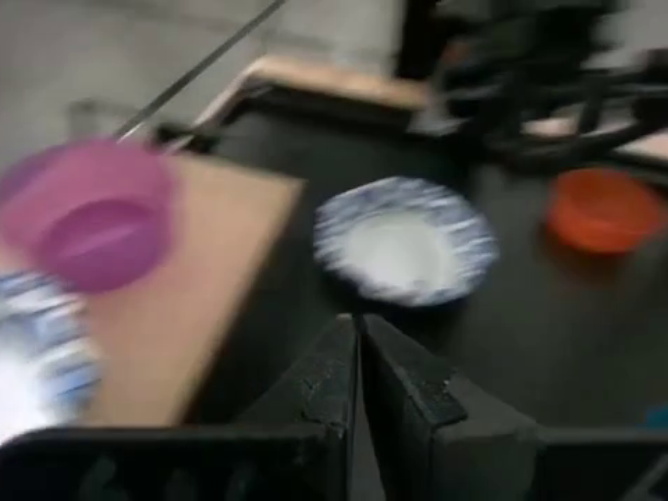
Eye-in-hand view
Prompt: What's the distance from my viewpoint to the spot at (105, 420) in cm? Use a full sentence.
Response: From the lens, the spot at (105, 420) is about 22.9 cm away.

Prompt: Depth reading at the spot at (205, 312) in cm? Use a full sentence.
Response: From the viewpoint of this photo, the spot at (205, 312) is 27.9 cm away.

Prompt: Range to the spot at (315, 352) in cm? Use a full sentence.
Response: The estimated depth of the spot at (315, 352) from the camera is 8.3 cm.

